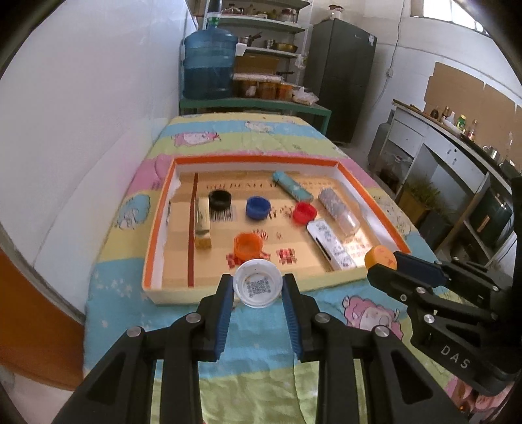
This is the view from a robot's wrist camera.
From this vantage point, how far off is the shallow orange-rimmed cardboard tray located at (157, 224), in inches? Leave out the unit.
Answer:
7.5
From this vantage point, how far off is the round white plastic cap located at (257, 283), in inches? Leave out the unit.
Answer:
5.0
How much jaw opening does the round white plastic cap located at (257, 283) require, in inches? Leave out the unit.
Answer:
1.2
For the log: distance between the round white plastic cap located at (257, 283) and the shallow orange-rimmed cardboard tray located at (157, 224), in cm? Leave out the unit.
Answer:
13.0
